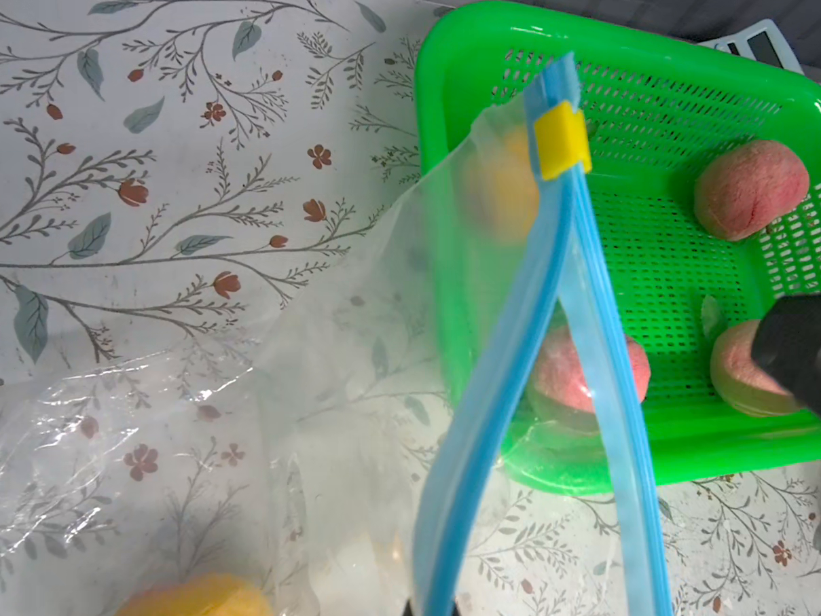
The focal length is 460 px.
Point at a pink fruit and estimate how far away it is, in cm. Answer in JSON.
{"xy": [755, 183], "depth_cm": 35.1}
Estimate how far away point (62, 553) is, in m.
0.227
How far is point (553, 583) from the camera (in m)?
0.305
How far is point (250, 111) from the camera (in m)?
0.308
